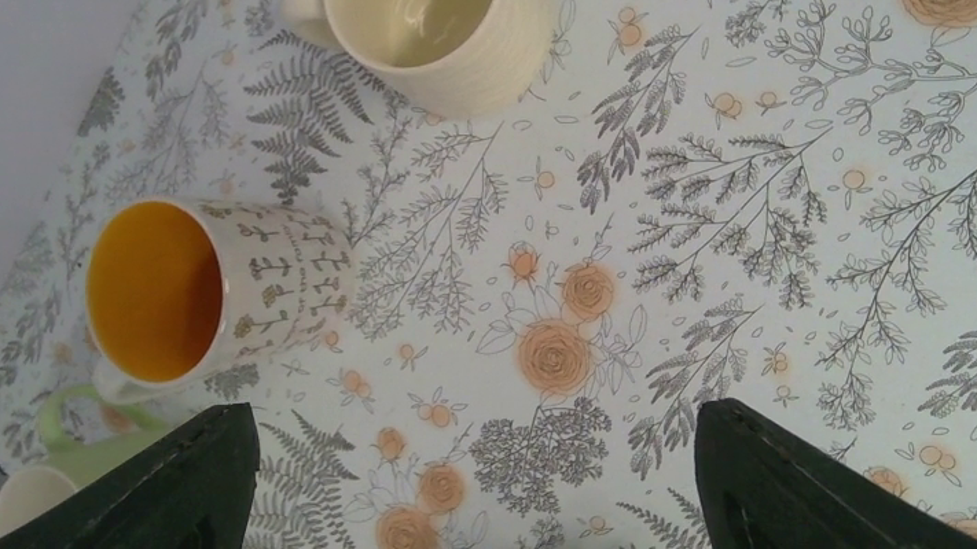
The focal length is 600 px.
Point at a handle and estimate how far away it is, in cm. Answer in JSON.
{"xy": [302, 7], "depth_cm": 29.9}
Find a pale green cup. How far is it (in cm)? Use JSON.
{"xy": [40, 486], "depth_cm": 32.5}
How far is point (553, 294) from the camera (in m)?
0.33
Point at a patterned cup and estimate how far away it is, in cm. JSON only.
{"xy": [190, 253], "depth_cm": 31.9}
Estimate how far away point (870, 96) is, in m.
0.28
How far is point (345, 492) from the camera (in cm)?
37.0
